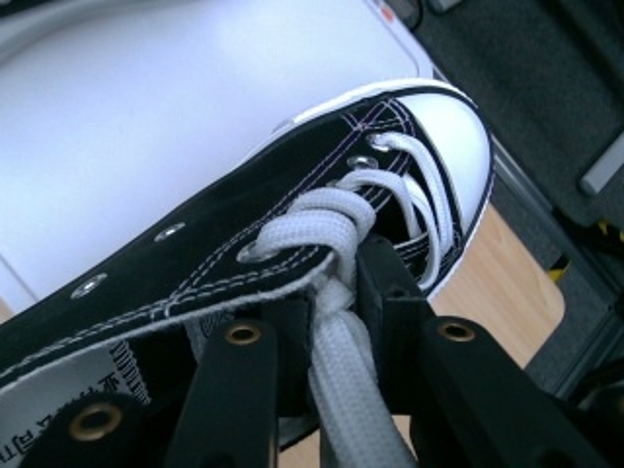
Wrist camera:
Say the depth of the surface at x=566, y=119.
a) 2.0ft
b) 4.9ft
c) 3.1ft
b
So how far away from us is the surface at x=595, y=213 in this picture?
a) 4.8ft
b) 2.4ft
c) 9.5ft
a
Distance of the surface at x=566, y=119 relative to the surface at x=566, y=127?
0.1ft
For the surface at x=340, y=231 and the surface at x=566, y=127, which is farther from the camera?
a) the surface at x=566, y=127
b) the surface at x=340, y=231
a
